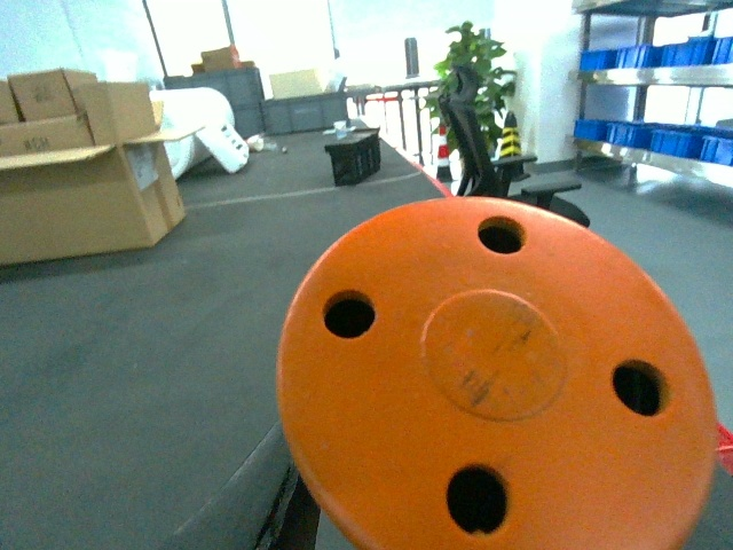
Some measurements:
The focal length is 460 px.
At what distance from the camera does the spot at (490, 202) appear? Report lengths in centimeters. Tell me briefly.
Its depth is about 9 centimetres.

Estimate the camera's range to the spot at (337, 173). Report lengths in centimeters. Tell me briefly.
Around 147 centimetres.

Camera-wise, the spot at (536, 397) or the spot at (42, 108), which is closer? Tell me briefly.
The closer one is the spot at (536, 397).

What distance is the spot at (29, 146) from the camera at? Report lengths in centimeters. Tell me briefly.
About 103 centimetres.

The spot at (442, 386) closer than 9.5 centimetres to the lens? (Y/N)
Y

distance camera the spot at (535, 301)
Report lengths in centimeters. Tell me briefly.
The camera is 8 centimetres from the spot at (535, 301).

